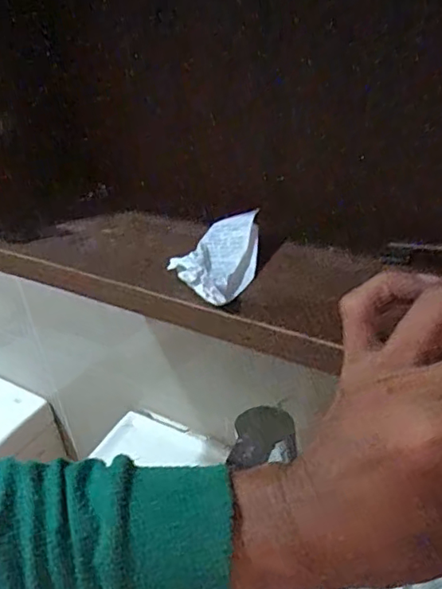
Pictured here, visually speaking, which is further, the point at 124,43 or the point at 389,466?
the point at 124,43

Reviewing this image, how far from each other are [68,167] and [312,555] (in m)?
0.36

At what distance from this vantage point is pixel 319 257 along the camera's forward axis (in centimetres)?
35.1

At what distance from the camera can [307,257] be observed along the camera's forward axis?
35.2cm

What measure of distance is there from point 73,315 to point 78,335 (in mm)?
35

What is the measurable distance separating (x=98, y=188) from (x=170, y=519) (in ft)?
1.04

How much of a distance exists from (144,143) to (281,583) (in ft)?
1.13

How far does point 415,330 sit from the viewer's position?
229mm

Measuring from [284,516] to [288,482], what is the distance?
16 mm

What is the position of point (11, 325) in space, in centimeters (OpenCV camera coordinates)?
(-35.4, 5.4, 94.3)

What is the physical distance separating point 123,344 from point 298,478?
768mm

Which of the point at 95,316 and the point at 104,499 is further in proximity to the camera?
the point at 95,316

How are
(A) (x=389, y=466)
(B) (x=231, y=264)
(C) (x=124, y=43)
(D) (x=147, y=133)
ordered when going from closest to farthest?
(A) (x=389, y=466)
(B) (x=231, y=264)
(C) (x=124, y=43)
(D) (x=147, y=133)

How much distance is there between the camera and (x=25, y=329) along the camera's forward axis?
3.119 ft

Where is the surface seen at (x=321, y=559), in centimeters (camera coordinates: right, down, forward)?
(4.1, 10.8, 22.7)

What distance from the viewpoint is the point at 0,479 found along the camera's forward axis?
23.7 cm

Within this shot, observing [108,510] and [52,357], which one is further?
[52,357]

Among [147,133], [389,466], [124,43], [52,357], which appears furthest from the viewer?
[52,357]

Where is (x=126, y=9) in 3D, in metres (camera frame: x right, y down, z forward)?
(-0.059, -0.177, 0.356)

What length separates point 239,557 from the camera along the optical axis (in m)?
0.23

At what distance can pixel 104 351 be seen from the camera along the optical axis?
0.97 m

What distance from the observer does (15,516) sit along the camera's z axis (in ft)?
0.74

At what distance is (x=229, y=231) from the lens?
0.36 metres
